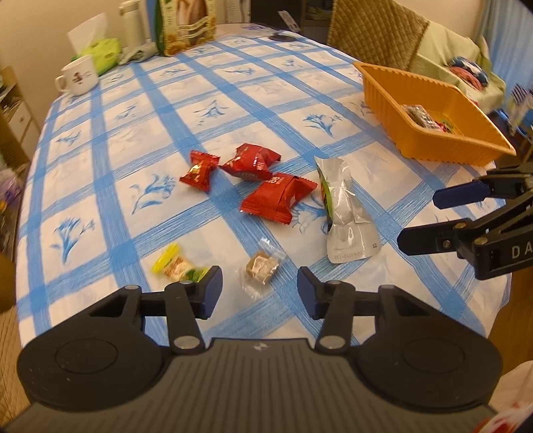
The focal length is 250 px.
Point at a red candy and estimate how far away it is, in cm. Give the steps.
Location: (272, 200)
Endpoints: (270, 220), (286, 173)
Size in the image = sqrt((286 - 270)^2 + (220 - 173)^2) = 50 px
True size ≈ 4.8 cm
Depth = focal length * true size / size in the image = 250 * 4.8 / 50 = 24.0 cm
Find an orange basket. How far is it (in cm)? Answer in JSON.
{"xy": [409, 137], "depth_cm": 26.0}
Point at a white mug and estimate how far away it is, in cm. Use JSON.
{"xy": [80, 77], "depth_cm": 40.5}
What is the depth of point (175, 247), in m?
0.206
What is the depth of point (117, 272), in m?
0.198
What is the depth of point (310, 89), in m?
0.401
